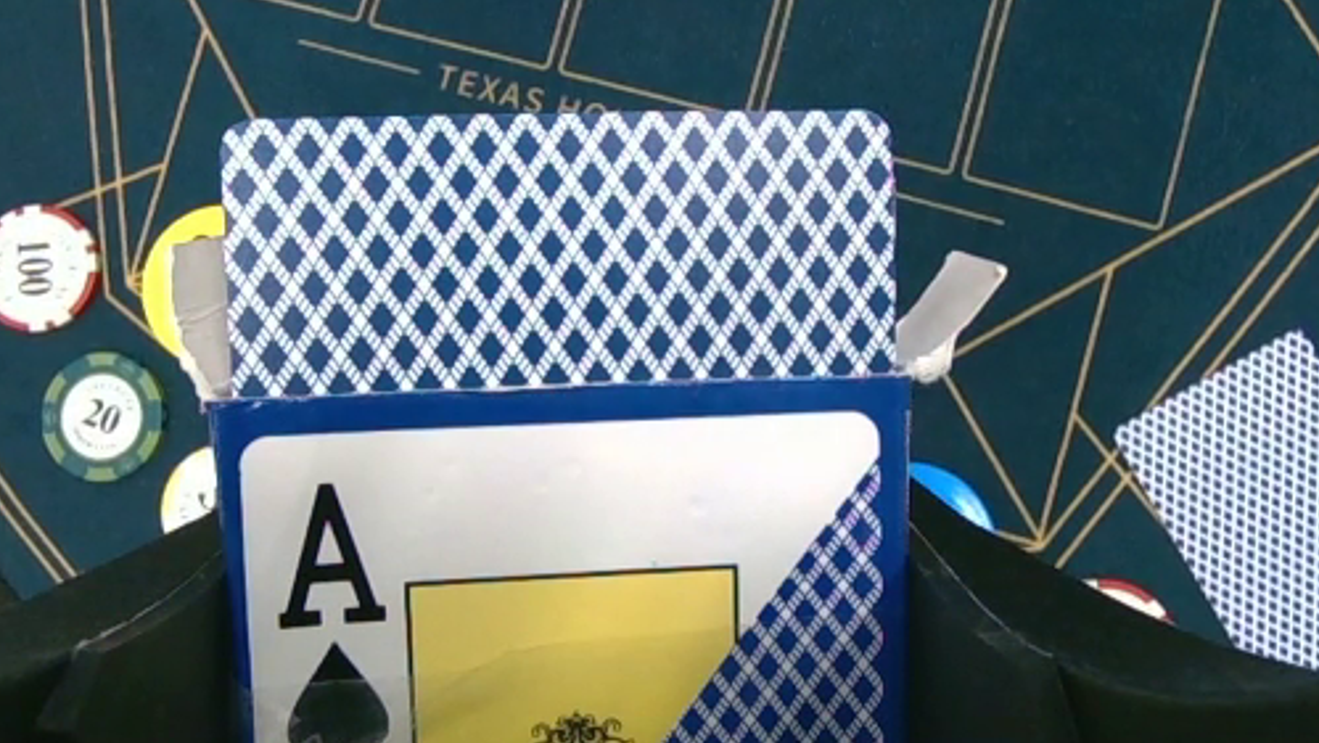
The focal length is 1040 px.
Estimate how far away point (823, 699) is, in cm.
9.8
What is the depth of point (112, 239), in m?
0.328
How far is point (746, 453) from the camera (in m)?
0.096
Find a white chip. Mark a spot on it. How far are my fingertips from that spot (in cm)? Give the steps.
Where the fingertips would meet: pixel (596, 458), depth ≈ 14.9 cm
White chip: pixel (38, 260), depth ≈ 32.6 cm
Ahead = object depth - fingertip depth = 32.6 - 14.9 = 17.7 cm
Right of the fingertips ≈ -18.5 cm
Down from the fingertips ≈ -4.0 cm
Total distance = √(ahead² + right² + down²) = √(17.7² + (-18.5)² + (-4.0)²) = 25.9 cm
